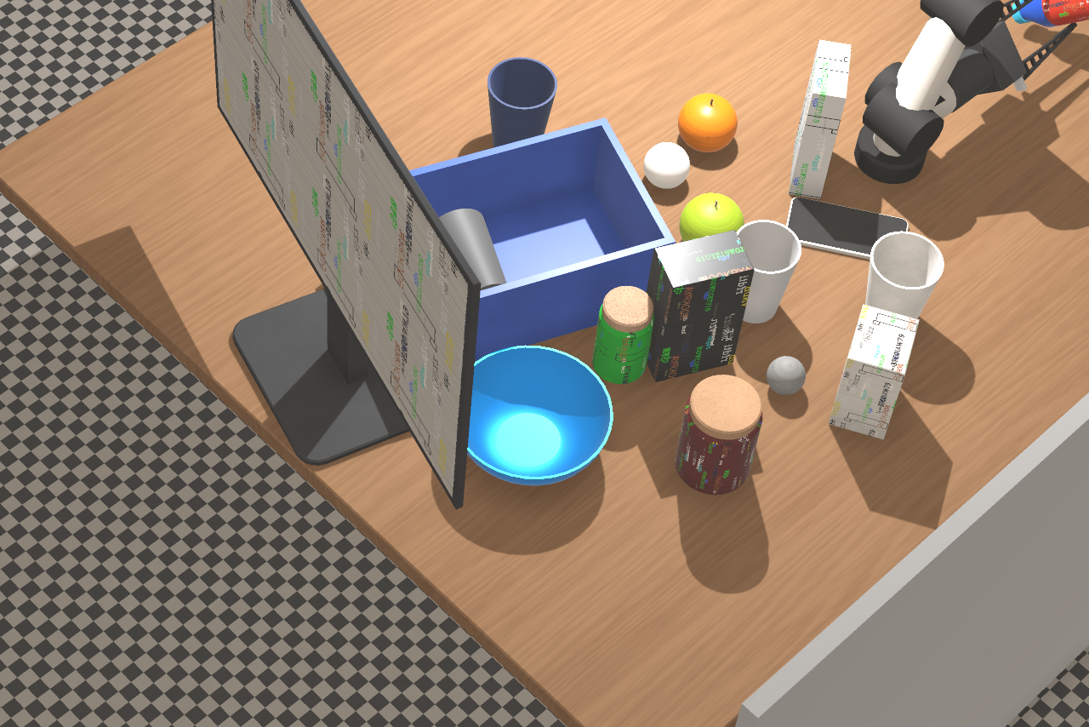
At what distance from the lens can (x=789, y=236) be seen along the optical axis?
9.049 feet

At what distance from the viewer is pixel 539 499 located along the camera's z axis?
2646 mm

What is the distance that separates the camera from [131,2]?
390.0cm

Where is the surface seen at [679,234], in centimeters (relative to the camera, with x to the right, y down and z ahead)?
(16.3, -15.6, 288.4)

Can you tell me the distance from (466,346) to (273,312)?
58.0cm

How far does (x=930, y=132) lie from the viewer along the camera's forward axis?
2858mm

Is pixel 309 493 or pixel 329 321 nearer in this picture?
pixel 329 321

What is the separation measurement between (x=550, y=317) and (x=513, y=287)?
92 mm

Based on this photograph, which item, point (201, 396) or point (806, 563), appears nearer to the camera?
point (806, 563)

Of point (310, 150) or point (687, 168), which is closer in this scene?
point (310, 150)

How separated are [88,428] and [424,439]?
3.524ft

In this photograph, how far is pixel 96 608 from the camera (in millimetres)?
3235

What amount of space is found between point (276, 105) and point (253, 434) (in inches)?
38.57

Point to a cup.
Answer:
[520, 99]

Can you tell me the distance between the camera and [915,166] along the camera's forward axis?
115.54 inches

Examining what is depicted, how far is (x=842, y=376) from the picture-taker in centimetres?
265.8

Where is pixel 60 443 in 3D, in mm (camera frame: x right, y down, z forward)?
(-688, 114, 3386)

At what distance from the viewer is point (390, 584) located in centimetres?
329.0
